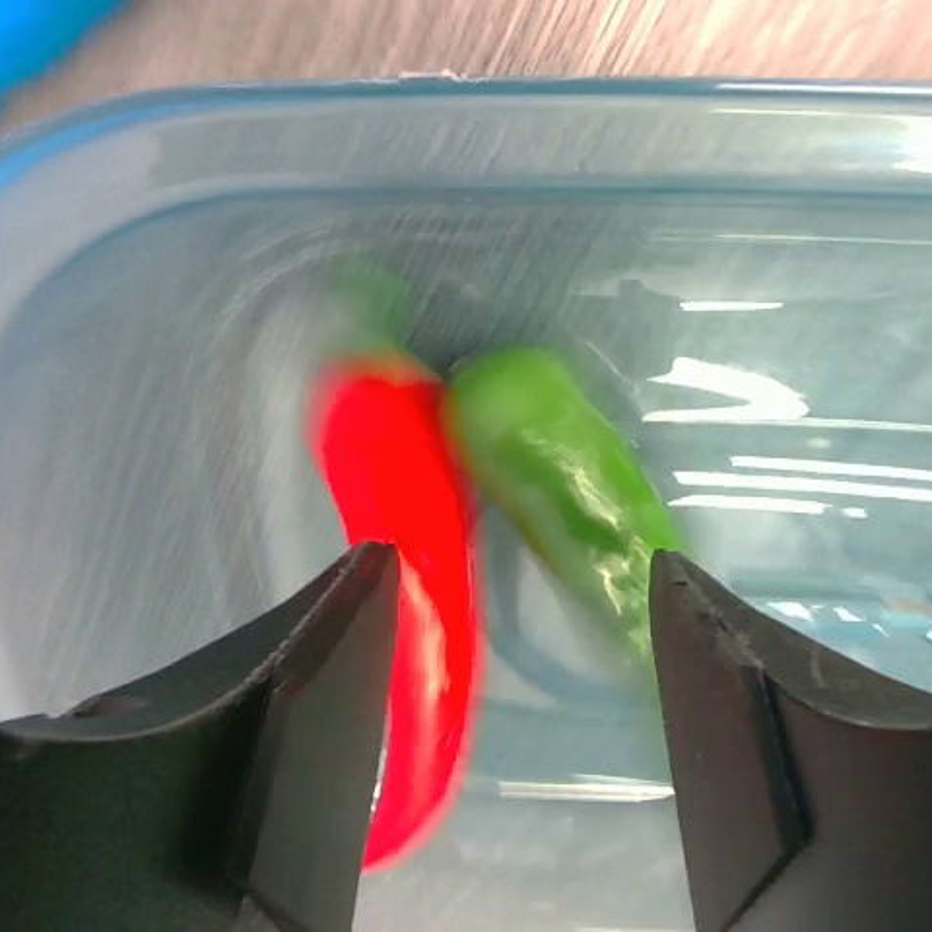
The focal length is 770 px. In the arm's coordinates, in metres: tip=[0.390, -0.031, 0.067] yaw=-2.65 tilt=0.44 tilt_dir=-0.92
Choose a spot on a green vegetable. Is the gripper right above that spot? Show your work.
Green vegetable: at (540, 451)
Going straight down, the gripper lands at: (531, 505)
Error right in the image: about 0.002 m
Error up in the image: about 0.012 m
Image right, in the arm's axes = (cos(yaw), sin(yaw)) = (cos(-2.65), sin(-2.65)) = (-0.882, -0.472)
Image up, in the arm's axes = (-sin(yaw), cos(yaw)) = (0.472, -0.882)
Move = error right * image right + error up * image up = 0.002 * (-0.882, -0.472) + 0.012 * (0.472, -0.882) = (0.004, -0.012) m
New position = tip + move = (0.390, -0.031) + (0.004, -0.012) = (0.394, -0.043) m
Length of the move = sqrt(0.004^2 + (-0.012)^2) = 0.013 m
Lined up (within 0.02 m)? 0.013 < 0.02, so yes
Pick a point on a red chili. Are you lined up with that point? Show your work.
Red chili: at (385, 457)
Going straight down, the gripper lands at: (531, 505)
Error right in the image: about -0.031 m
Error up in the image: about 0.011 m
Image right, in the arm's axes = (cos(yaw), sin(yaw)) = (cos(-2.65), sin(-2.65)) = (-0.882, -0.472)
Image up, in the arm's axes = (-sin(yaw), cos(yaw)) = (0.472, -0.882)
Move = error right * image right + error up * image up = -0.031 * (-0.882, -0.472) + 0.011 * (0.472, -0.882) = (0.033, 0.005) m
New position = tip + move = (0.390, -0.031) + (0.033, 0.005) = (0.423, -0.026) m
Length of the move = sqrt(0.033^2 + 0.005^2) = 0.033 m
Lined up (within 0.02 m)? 0.033 >= 0.02, so no
